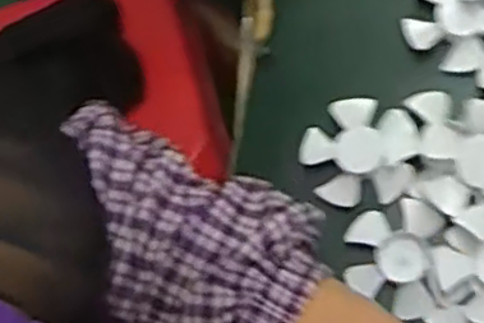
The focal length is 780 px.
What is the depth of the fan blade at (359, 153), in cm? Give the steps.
Edges: (298, 153), (418, 153)
Actual span ~ 7.5 cm
Apparent span = 418 - 298 = 120 px
Depth = focal length * actual span / apparent span = 780 * 7.5 / 120 = 48.8 cm
